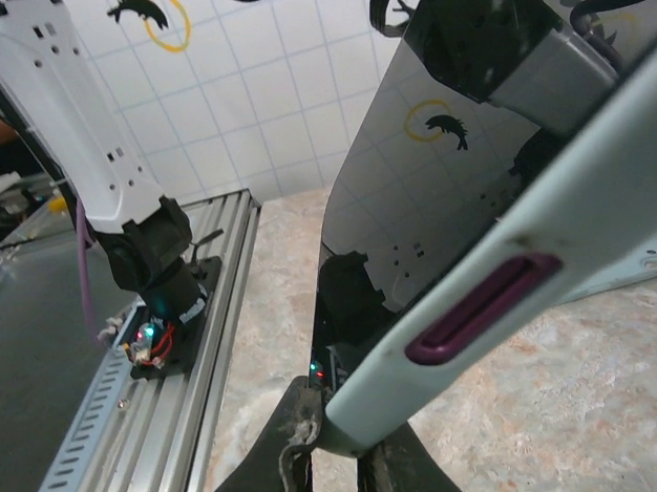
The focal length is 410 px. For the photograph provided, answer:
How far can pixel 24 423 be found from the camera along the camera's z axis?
42.7 cm

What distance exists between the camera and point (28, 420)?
430 mm

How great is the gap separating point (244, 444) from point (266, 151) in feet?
1.671

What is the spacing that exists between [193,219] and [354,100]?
1.129 ft

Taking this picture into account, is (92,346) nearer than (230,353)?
No

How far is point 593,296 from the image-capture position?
0.376 metres

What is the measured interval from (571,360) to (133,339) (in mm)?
462

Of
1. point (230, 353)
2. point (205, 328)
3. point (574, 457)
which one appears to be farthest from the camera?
point (205, 328)

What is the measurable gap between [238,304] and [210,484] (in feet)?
0.725

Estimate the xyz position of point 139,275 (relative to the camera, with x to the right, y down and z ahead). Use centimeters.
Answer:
(-19.6, 3.0, 42.3)

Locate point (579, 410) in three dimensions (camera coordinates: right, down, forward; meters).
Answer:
(0.183, 0.120, 0.296)

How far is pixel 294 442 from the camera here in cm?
6.4

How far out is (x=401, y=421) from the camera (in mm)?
63

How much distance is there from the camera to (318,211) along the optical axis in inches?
24.98

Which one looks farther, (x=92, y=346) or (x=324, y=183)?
(x=324, y=183)

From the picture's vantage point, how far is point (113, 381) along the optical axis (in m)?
0.443

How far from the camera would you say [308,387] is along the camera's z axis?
0.085 metres

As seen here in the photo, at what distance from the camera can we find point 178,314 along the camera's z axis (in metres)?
0.472

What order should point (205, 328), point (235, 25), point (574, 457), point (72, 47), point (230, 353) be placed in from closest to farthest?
point (574, 457), point (72, 47), point (230, 353), point (205, 328), point (235, 25)

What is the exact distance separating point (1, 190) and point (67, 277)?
720 mm

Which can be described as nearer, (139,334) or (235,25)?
(139,334)

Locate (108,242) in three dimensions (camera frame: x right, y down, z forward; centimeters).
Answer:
(-22.0, -0.3, 40.8)

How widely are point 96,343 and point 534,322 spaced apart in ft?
1.629
